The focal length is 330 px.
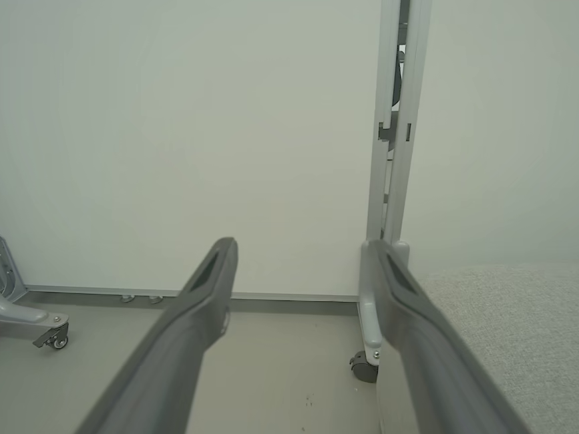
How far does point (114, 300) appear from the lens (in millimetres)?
961

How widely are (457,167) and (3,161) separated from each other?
1.021 m

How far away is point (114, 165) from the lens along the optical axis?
0.738 m

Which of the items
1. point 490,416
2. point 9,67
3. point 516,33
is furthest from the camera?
point 9,67

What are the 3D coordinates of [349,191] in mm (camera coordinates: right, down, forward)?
(131, -56, 715)

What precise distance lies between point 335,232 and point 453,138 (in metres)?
0.309

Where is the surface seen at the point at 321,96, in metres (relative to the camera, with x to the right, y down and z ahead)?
(0.063, -0.237, 0.647)

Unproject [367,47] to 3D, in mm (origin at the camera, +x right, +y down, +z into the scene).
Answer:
(145, -315, 609)

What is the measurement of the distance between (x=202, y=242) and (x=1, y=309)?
515 mm

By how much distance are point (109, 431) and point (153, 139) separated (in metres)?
0.731

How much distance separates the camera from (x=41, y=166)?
75.3 centimetres

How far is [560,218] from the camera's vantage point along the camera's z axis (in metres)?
0.686

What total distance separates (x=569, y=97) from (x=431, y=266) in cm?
42.0

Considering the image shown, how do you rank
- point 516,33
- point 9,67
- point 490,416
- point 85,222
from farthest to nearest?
point 85,222 > point 9,67 > point 516,33 > point 490,416

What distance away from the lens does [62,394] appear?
0.667 m

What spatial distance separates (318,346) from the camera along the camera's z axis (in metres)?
0.761

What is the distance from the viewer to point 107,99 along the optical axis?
0.680m

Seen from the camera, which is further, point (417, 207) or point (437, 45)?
point (417, 207)

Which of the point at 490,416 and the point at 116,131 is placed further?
the point at 116,131

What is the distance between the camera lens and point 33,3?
2.023 feet

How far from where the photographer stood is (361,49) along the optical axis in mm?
611

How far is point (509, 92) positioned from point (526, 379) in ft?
1.775

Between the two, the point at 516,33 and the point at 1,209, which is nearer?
the point at 516,33
